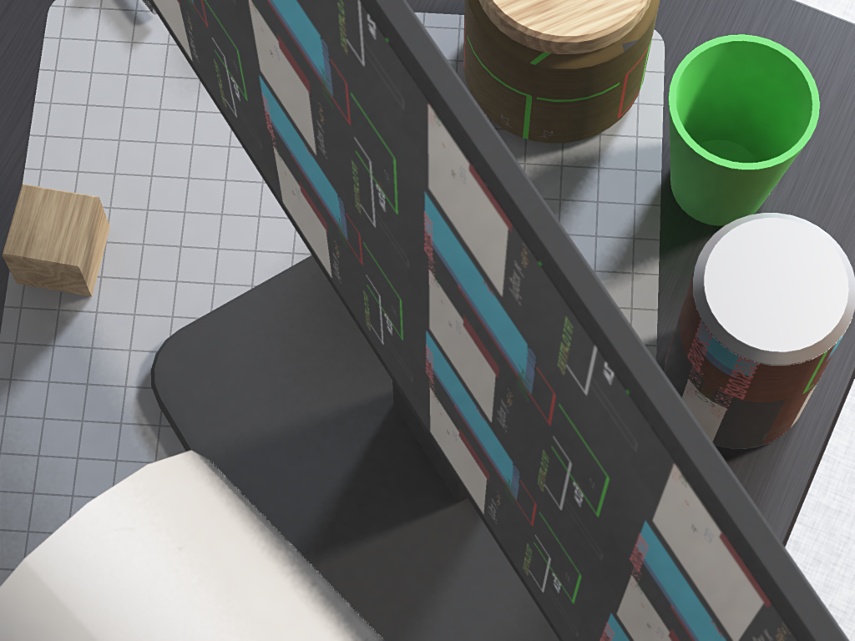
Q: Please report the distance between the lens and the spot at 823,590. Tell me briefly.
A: 168.5 cm, roughly.
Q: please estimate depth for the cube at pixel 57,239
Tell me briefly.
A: 91.9 cm, roughly.
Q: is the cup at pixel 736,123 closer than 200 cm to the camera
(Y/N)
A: Y
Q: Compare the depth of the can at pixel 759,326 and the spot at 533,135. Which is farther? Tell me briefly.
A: The spot at 533,135.
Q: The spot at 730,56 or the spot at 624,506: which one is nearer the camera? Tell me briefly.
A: The spot at 624,506, I think.
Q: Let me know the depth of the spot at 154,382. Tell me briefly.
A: 92.3 cm or so.
